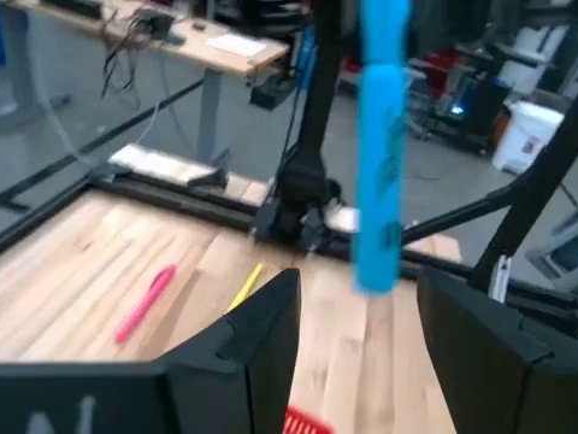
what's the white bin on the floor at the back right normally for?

It's normally used for throwing away trash.

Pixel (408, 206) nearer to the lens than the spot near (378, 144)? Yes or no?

no

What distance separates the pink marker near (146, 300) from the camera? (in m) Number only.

0.55

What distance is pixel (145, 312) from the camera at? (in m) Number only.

0.54

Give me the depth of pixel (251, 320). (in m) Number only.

0.07

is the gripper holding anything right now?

no, nothing between the fingers

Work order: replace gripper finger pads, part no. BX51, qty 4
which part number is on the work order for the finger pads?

The part number is BX51.

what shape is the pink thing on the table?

long and thin, like a stick

